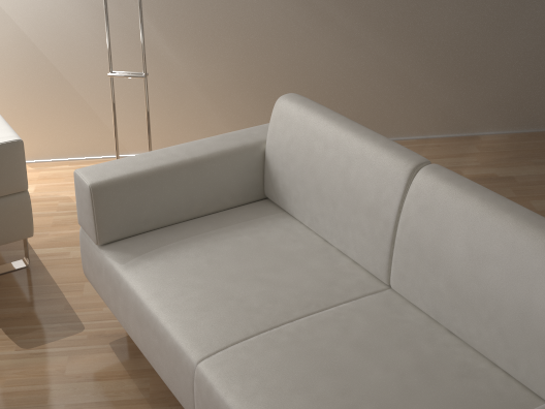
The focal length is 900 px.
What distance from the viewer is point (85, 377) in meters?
2.96

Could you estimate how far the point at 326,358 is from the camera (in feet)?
7.67

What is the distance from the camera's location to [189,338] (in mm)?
2455

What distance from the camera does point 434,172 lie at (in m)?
2.48

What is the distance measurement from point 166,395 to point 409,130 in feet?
7.24

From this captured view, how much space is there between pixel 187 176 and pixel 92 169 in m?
0.31

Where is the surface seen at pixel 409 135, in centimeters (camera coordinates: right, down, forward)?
(69, -35, 462)

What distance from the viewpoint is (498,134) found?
183 inches

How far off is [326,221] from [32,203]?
1742 millimetres

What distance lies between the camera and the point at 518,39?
4456 millimetres

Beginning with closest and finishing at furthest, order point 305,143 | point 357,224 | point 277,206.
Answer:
point 357,224
point 305,143
point 277,206

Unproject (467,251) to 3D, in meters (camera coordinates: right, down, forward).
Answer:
(0.48, 0.11, 2.34)

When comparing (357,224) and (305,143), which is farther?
(305,143)

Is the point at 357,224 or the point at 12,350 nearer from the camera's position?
the point at 357,224

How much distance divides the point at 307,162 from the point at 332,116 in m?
0.17

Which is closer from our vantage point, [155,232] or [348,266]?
[348,266]

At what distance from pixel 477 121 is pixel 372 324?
240 centimetres

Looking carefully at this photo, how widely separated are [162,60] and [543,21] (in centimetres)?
188

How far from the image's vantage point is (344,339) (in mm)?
2409

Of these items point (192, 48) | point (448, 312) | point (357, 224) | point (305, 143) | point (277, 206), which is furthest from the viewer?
point (192, 48)

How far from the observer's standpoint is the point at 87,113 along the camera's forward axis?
4402 mm

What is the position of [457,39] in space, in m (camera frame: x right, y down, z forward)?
(0.91, -0.80, 4.42)

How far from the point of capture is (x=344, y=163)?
2.75 metres
